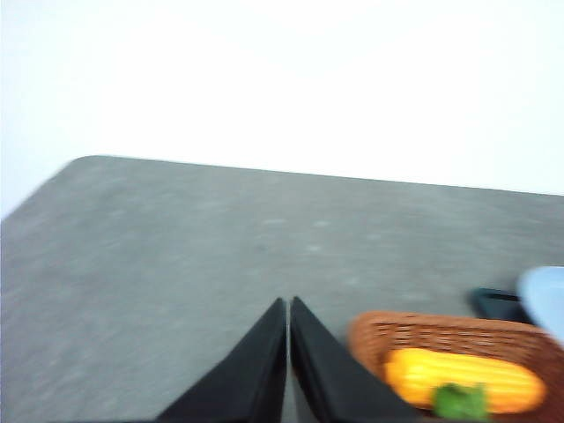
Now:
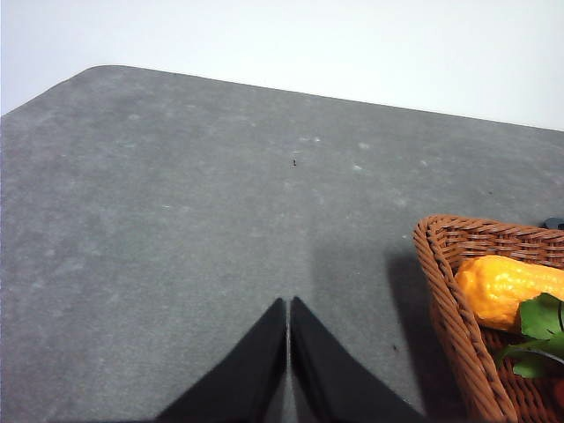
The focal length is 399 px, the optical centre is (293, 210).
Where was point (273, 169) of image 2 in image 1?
[241, 257]
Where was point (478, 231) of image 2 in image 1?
[404, 323]
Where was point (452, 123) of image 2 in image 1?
[399, 192]
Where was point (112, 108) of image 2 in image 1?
[96, 205]
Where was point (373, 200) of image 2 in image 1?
[327, 281]
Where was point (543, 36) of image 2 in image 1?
[469, 115]
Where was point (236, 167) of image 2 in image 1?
[209, 259]
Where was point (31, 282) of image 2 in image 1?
[41, 393]
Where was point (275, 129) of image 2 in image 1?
[243, 213]
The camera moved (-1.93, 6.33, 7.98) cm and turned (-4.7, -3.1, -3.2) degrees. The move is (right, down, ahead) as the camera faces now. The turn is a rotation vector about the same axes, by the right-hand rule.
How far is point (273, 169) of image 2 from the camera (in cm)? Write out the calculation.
In image 1: (241, 257)
Lens distortion: small
With the camera's turn undone = (241, 257) rotated by (4.7, 3.1, 3.2) degrees = (261, 222)
Disparity in y = 222 - 169 = 53 px
Pixels from centre = 222 - 210 = 12 px
Depth = (focal length * move down - pixels from centre * move ahead) / disparity = (399 * 6.33 - 12 * 7.98) / 53 = (2525.67 - 95.76) / 53 = 2429.91 / 53 = 45.8 cm
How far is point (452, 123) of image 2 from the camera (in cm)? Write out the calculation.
In image 1: (399, 192)
Lens distortion: small
With the camera's turn undone = (399, 192) rotated by (4.7, 3.1, 3.2) degrees = (425, 165)
Disparity in y = 165 - 123 = 42 px
Pixels from centre = 165 - 210 = -45 px
Depth = (focal length * move down - pixels from centre * move ahead) / disparity = (399 * 6.33 - (-45) * 7.98) / 42 = (2525.67 - (-359.1)) / 42 = 2884.77 / 42 = 68.7 cm
